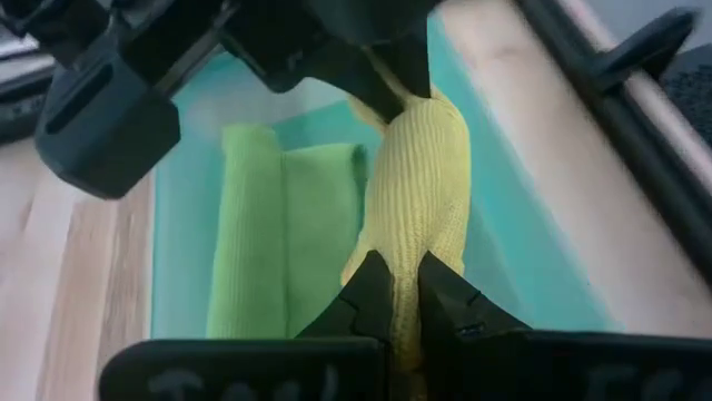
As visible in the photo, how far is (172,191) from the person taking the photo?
0.988ft

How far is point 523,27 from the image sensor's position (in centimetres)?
30.7

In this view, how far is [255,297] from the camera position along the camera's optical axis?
7.99 inches

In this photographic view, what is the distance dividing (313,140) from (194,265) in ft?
0.427

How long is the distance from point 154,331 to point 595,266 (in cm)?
28.5

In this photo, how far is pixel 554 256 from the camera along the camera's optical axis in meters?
0.214

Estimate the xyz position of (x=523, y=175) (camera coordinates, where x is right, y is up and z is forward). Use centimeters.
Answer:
(11.4, 1.8, 24.2)

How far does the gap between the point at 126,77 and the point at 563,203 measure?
23.7cm

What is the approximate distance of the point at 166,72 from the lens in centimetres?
9.5

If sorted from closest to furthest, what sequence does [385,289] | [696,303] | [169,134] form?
1. [385,289]
2. [169,134]
3. [696,303]

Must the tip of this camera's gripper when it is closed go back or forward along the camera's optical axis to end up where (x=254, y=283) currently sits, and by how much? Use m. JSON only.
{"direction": "forward", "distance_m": 0.098}

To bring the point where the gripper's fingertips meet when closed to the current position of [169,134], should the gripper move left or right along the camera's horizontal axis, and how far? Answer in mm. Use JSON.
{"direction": "left", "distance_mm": 62}

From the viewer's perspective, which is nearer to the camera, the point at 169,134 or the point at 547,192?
the point at 169,134

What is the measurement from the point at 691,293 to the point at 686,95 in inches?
5.16

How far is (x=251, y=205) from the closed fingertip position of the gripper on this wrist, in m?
0.143

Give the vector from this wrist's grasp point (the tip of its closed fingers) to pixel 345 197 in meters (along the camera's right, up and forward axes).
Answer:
(-0.017, 0.021, 0.131)

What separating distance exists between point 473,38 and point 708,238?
0.725 ft

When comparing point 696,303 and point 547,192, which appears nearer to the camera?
point 696,303

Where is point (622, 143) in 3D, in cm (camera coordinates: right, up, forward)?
(17.4, 3.8, 23.3)

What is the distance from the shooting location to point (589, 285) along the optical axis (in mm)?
202

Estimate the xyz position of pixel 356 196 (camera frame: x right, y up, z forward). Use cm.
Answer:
(0.1, 0.4, 24.0)

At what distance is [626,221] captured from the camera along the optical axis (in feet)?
0.701

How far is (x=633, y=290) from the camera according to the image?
19.5 cm

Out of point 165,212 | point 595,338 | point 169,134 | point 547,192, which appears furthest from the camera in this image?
point 165,212

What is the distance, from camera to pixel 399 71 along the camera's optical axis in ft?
0.443

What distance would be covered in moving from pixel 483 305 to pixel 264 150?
0.211 metres
